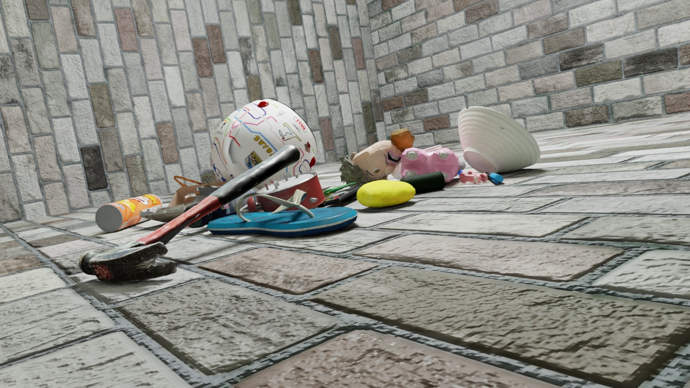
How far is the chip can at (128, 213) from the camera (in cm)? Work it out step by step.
Edges: (95, 220), (161, 203)
Actual size parallel to the image plane ≈ 16.3 cm
Size in pixels = √((161 - 95)² + (220 - 203)²) = 68 px
Focal length ≈ 490 px
Distance from the camera = focal length × actual size / size in pixels = 490 × 16.3 / 68 = 117.5 cm
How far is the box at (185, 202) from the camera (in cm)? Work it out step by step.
Edges: (140, 215), (224, 182)
Actual size parallel to the image plane ≈ 18.9 cm
Size in pixels = √((224 - 140)² + (215 - 182)²) = 90 px
Distance from the camera = focal length × actual size / size in pixels = 490 × 18.9 / 90 = 102.9 cm
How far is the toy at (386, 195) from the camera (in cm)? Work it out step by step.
Edges: (356, 197), (415, 188)
Actual size parallel to the image plane ≈ 9.3 cm
Size in pixels = √((415 - 356)² + (197 - 188)²) = 60 px
Distance from the camera = focal length × actual size / size in pixels = 490 × 9.3 / 60 = 76.0 cm
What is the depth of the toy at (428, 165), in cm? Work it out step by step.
Edges: (400, 159), (464, 166)
Actual size parallel to the image plane ≈ 12.8 cm
Size in pixels = √((464 - 400)² + (166 - 159)²) = 64 px
Distance from the camera = focal length × actual size / size in pixels = 490 × 12.8 / 64 = 98.0 cm
